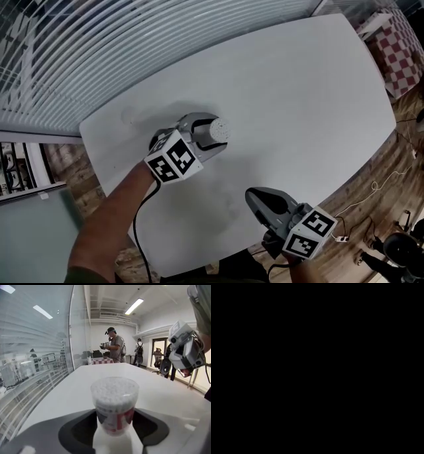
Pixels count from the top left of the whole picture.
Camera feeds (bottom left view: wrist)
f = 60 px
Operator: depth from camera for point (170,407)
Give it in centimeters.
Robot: 10.4 cm
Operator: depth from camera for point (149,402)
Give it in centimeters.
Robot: 13.9 cm
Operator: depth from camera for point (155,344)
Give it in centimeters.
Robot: 290.8 cm
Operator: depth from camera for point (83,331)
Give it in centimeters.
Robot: 135.4 cm
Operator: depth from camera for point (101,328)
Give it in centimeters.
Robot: 346.5 cm
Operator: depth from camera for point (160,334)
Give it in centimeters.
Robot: 234.0 cm
